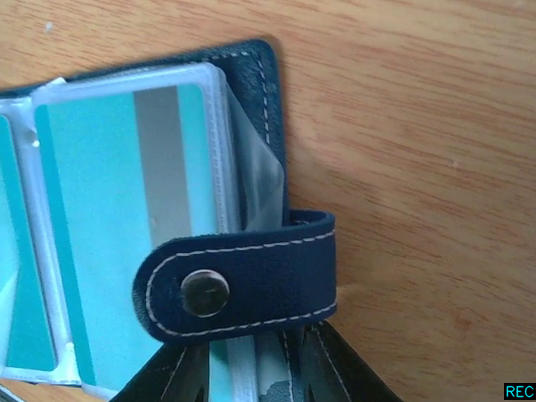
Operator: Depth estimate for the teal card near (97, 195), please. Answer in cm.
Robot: 10.5 cm
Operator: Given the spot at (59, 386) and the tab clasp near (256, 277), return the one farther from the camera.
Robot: the spot at (59, 386)
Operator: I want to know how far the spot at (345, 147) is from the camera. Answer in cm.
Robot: 9.1 cm
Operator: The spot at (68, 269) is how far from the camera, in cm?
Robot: 11.2 cm
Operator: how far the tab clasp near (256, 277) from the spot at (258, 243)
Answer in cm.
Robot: 0.7 cm
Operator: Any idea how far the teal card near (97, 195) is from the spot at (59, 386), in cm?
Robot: 8.7 cm
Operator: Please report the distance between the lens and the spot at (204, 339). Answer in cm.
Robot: 7.3 cm
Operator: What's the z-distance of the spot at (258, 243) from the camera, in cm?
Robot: 7.4 cm
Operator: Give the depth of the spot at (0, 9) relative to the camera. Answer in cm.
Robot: 11.6 cm
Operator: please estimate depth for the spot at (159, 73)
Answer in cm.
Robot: 9.1 cm
